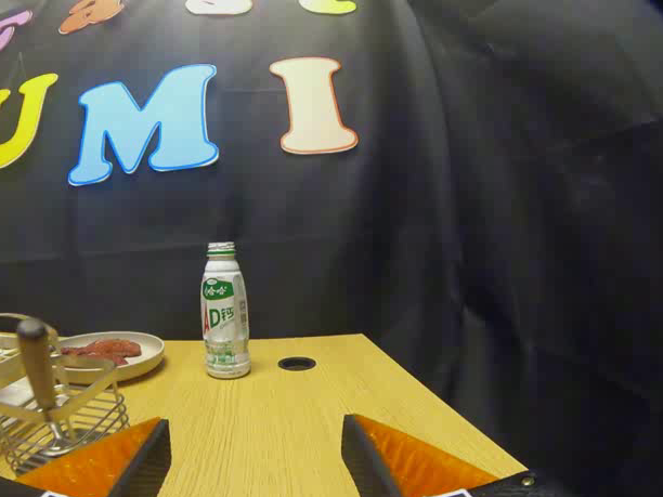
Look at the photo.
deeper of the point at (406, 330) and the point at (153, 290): The point at (406, 330)
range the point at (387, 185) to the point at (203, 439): 63.5 cm
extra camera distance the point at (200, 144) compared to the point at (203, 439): 41.5 cm
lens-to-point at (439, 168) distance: 74.8 cm
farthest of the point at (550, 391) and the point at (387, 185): The point at (387, 185)
